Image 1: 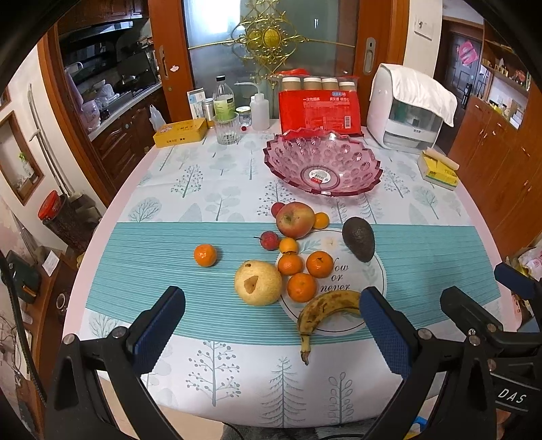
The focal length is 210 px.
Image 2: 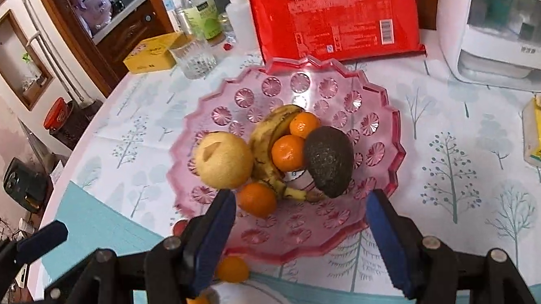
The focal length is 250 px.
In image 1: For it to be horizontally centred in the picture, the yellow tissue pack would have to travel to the left.
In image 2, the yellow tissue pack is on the left.
